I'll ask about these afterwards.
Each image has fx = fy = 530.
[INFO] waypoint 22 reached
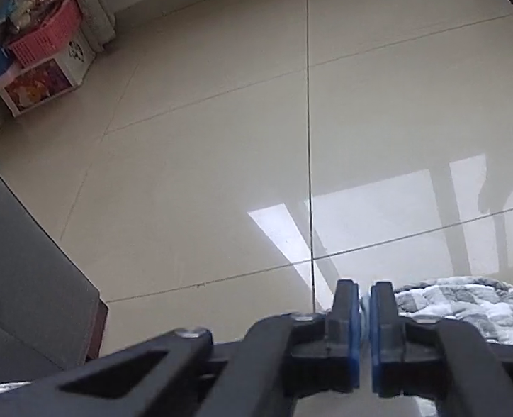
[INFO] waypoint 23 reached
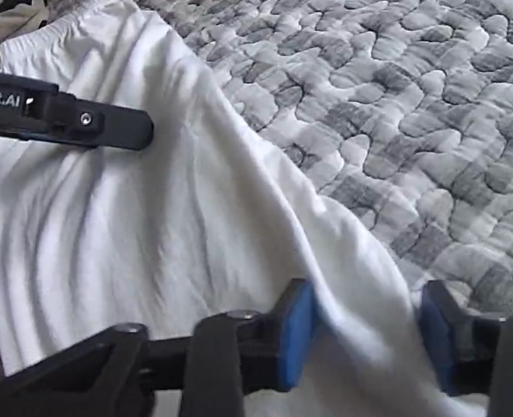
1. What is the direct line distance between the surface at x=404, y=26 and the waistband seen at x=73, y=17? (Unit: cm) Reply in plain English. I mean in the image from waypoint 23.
I get 24.5 cm.
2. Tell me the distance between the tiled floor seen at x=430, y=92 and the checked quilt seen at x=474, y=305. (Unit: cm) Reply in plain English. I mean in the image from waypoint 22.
Around 81.1 cm, point to point.
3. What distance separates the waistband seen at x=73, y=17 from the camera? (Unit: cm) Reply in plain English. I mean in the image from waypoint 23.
Roughly 35.7 cm from the viewpoint.
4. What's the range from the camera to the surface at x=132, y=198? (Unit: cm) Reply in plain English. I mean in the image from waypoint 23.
Approximately 23.0 cm.
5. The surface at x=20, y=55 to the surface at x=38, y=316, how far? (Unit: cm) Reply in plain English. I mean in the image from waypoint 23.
I'd say 21.4 cm.
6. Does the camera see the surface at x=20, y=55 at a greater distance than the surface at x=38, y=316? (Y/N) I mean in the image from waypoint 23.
Y.
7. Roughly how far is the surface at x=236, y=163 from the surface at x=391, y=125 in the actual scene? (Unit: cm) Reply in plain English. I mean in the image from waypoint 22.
Approximately 32.0 cm.
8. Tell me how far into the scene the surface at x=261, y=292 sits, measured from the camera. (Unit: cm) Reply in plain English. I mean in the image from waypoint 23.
The surface at x=261, y=292 sits about 17.5 cm away.
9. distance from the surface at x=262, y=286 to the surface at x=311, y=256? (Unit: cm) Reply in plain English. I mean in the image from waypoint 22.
That's roughly 8.9 cm.
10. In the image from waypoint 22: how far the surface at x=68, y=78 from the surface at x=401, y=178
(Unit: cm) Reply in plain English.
Close to 128.6 cm.
